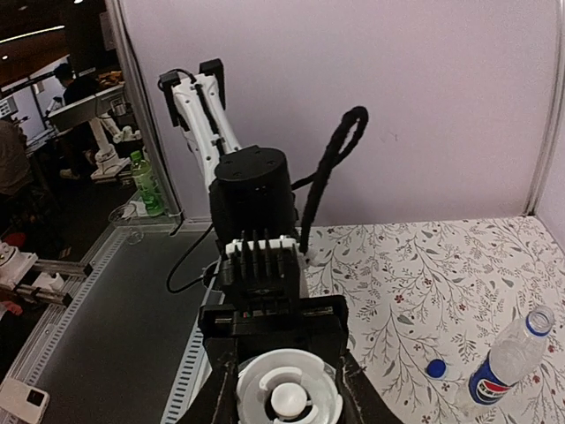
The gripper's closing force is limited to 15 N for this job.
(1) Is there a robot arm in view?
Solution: Yes, a white and black one.
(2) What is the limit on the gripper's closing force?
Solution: The closing force is limited to 15 N.
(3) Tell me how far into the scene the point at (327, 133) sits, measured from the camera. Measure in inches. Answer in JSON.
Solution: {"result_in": 25.9}
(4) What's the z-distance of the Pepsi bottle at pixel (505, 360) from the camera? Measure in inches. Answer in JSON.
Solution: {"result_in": 9.2}
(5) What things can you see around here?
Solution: A robot arm, a clear plastic bottle, a blue cap, a green bottle, a patterned tablecloth and a pale partition.
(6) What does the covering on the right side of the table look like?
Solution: White with a leafy vine pattern.
